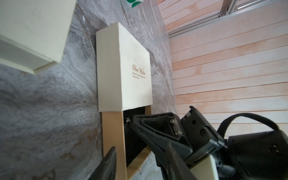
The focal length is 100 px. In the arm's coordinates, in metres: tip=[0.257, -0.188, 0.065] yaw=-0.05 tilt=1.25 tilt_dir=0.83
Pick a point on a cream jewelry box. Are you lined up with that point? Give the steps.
Cream jewelry box: at (123, 51)
Spot straight below the gripper: (105, 146)
Gap right in the picture ≈ -0.021 m (measured parallel to the ground, though from here the point appears right of the landing spot)
Gap up in the picture ≈ 0.095 m
Picture right, in the arm's axes = (cos(yaw), sin(yaw)) = (cos(-0.05), sin(-0.05)) = (0.999, -0.050)
Picture up, in the arm's axes = (-sin(yaw), cos(yaw)) = (0.050, 0.999)
Move = gap right · picture right + gap up · picture up = -0.021 · (0.999, -0.050) + 0.095 · (0.050, 0.999) = (-0.016, 0.096) m
Goal = tip + move = (0.257, -0.188) + (-0.016, 0.096) = (0.241, -0.092) m
Length of the move = √((-0.016)² + 0.096²) = 0.097 m
Lined up (within 0.02 m)? 0.097 ≥ 0.02, so no
